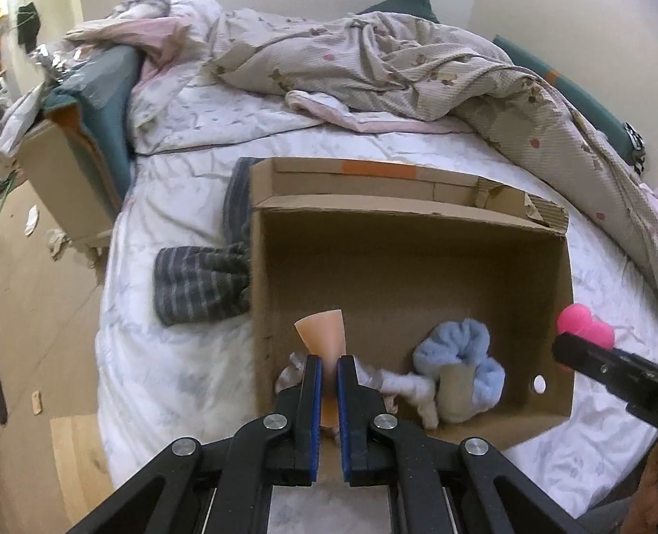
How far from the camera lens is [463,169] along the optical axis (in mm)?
534

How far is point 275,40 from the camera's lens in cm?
53.8

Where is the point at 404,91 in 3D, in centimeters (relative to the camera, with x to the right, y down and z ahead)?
(17.2, -40.9, 58.1)

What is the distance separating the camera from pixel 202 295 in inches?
11.53

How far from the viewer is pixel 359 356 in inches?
10.78

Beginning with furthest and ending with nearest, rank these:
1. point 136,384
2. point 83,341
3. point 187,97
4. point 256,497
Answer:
point 83,341 → point 187,97 → point 136,384 → point 256,497

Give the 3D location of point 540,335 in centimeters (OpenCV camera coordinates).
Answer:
(22.6, 6.9, 25.0)

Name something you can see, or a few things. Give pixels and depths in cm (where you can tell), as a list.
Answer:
- striped grey garment [202, 281]: 29.9 cm
- open cardboard box [409, 266]: 30.0 cm
- rumpled duvet [404, 65]: 57.8 cm
- wooden floor [29, 343]
- light blue plush [459, 358]

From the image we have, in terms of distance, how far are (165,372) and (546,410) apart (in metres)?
0.403

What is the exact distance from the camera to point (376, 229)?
22.5cm

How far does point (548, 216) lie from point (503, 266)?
3.35 inches

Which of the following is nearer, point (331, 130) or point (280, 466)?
point (280, 466)

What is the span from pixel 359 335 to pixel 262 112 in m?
0.511

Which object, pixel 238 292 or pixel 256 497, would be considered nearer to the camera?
pixel 256 497

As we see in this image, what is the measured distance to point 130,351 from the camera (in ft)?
0.869

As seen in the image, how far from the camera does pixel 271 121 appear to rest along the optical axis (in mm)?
529

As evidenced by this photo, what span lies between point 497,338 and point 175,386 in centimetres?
35.5

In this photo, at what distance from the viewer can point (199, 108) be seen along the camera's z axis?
56.9 cm
